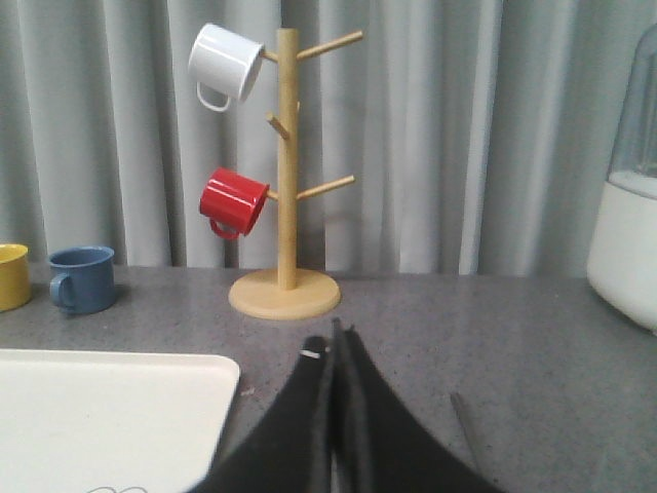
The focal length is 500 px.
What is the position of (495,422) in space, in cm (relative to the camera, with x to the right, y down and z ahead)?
(14.9, 16.5, 44.7)

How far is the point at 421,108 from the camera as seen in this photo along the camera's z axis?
27.69 inches

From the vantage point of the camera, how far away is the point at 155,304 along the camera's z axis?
658mm

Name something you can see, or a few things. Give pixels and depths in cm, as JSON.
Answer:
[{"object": "slim metal handle", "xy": [466, 424], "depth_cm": 44.3}, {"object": "white container", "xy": [627, 241], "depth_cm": 60.0}]

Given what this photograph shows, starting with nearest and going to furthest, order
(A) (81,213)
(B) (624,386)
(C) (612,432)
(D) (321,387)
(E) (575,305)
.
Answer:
(D) (321,387) → (C) (612,432) → (B) (624,386) → (E) (575,305) → (A) (81,213)

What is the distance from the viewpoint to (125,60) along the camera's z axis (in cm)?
70.6

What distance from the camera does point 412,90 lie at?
70.0 centimetres

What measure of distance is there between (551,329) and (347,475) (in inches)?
23.99

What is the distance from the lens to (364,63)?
2.353 feet

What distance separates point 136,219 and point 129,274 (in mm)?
86

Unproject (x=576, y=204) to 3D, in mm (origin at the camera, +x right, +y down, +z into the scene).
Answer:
(373, -44, 757)

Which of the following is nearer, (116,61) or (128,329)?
(128,329)

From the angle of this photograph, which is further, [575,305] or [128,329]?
[575,305]

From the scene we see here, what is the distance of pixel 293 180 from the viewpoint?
0.64 meters

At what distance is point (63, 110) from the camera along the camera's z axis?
0.74 metres

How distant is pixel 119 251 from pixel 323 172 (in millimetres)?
358

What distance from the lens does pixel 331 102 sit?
27.99 inches

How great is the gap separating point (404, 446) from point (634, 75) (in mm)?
753
